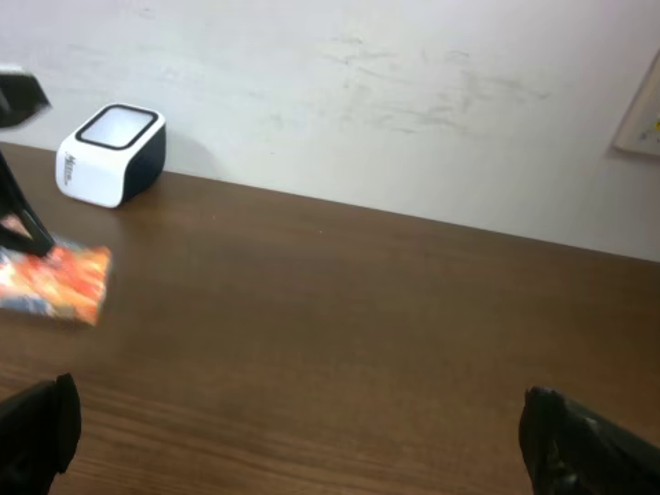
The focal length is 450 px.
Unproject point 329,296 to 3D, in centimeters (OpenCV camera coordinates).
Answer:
(-0.2, 4.7, 43.1)

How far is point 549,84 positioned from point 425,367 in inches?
15.35

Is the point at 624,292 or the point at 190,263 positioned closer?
the point at 190,263

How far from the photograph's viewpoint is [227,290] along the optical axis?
40.6 cm

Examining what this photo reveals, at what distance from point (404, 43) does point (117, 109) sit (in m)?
0.36

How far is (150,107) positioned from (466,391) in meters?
0.51

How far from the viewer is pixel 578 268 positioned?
0.59 metres

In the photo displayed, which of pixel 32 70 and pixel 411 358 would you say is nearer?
pixel 411 358

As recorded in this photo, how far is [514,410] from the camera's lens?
34.9cm

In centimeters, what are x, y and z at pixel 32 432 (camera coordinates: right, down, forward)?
(-5.6, 3.5, 7.8)

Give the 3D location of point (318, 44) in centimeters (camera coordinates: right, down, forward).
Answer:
(-1.5, -24.5, 53.9)

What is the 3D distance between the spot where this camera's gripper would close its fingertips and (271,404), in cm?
22.6

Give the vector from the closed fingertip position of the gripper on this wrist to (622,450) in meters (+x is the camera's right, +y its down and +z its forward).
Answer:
(0.053, -0.004, -0.023)

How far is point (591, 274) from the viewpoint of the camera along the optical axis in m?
0.58

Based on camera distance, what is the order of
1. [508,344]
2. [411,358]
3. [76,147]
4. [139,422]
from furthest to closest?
[76,147], [508,344], [411,358], [139,422]

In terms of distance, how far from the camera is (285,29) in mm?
531

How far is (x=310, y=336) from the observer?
1.231 feet

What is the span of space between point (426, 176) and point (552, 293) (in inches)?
8.27

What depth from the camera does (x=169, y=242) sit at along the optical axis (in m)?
0.46

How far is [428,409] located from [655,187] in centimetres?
48.4

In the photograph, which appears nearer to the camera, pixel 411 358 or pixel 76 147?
pixel 411 358

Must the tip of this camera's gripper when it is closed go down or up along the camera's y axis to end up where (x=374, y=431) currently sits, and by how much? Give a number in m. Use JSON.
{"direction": "down", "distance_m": 0.089}

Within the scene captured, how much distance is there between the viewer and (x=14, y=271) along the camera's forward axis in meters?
0.26

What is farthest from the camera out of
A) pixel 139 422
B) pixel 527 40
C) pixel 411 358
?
pixel 527 40

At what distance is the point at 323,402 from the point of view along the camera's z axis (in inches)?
12.46

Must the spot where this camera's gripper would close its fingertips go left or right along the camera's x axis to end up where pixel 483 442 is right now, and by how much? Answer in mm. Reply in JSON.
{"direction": "right", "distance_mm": 113}

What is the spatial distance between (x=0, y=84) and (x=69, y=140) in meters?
0.25
